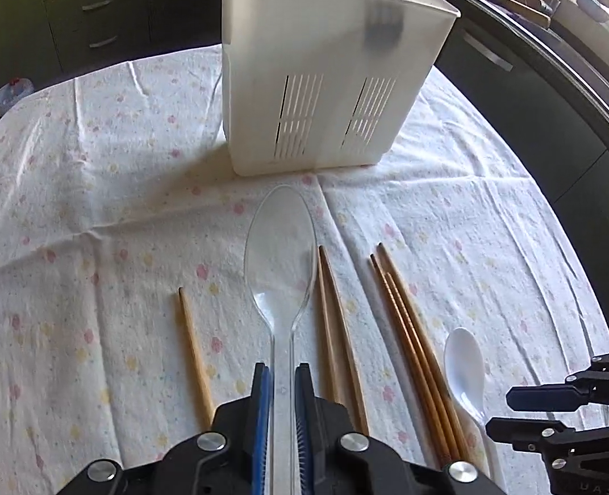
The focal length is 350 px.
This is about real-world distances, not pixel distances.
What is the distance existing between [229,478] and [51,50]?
188.2 centimetres

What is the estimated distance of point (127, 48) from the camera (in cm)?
141.6

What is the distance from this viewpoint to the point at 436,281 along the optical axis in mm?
254

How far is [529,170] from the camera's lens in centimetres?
60.6

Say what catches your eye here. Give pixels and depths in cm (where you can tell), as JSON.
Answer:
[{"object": "single chopstick", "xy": [198, 365], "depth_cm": 18.8}, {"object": "clear plastic spoon", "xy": [281, 281]}, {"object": "white utensil caddy", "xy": [322, 82], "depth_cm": 20.6}]

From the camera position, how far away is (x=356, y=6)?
0.158m

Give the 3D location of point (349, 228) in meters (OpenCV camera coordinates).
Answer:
(0.034, -0.015, 0.262)

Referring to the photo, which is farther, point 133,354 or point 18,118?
point 18,118

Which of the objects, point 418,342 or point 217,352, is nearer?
point 217,352

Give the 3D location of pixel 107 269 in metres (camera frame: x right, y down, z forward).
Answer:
(-0.133, 0.012, 0.211)

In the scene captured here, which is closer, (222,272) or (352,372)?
(352,372)

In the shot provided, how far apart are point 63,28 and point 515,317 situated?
187.2cm

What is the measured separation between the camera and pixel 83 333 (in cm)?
18.5

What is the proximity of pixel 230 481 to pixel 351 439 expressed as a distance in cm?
3.1

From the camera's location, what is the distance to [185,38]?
1.568 metres

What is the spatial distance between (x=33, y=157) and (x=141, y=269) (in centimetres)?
18.4

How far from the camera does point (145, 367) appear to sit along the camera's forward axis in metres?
0.184

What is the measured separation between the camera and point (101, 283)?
0.205 meters
